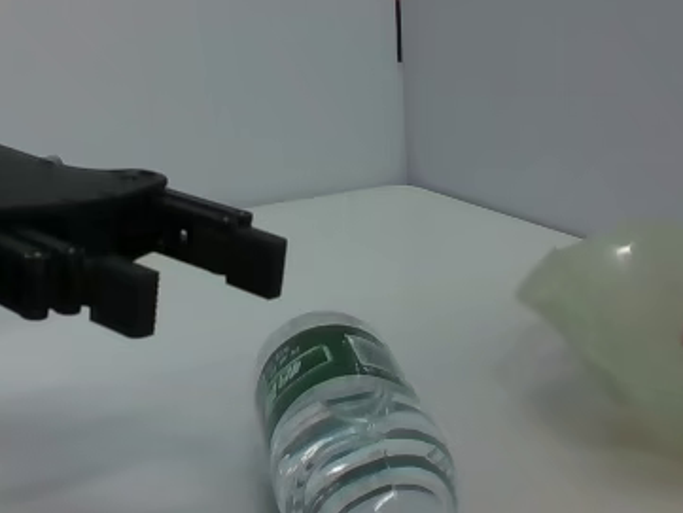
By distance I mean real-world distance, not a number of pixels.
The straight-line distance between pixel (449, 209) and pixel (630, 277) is three hundred twenty millimetres.
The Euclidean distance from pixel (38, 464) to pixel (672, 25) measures four hundred twenty-nine millimetres.
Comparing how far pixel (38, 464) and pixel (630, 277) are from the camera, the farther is pixel (630, 277).
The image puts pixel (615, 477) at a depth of four hundred forty-eight millimetres.
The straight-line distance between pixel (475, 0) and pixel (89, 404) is four hundred forty-five millimetres.
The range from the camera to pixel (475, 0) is eight hundred thirty-one millimetres.
